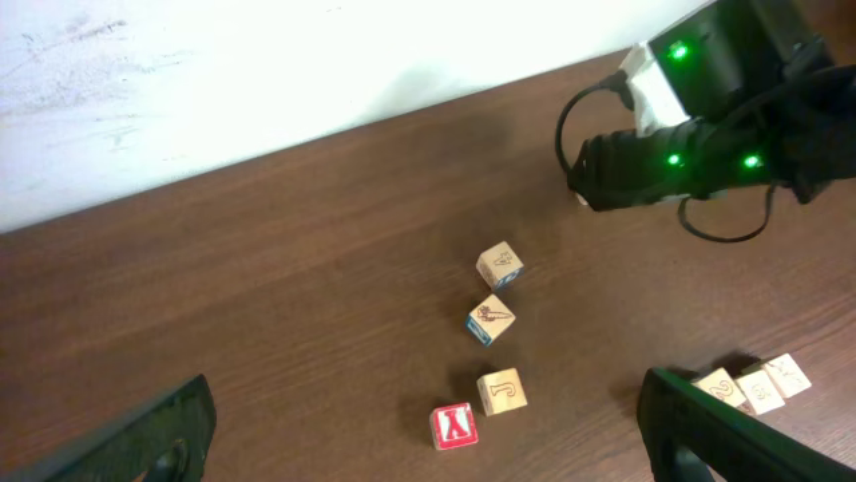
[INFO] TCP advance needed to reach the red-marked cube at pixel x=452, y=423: 0.17 m
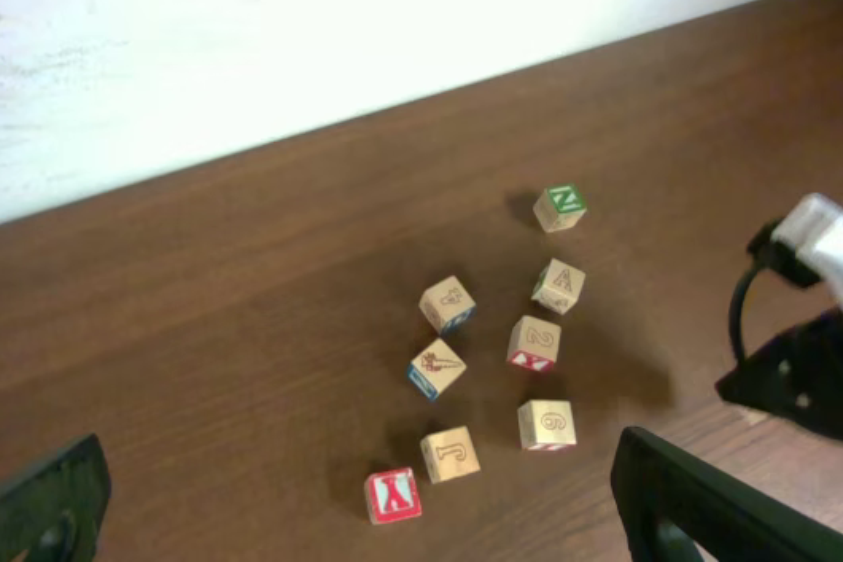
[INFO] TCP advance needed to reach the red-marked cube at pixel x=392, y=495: 0.17 m
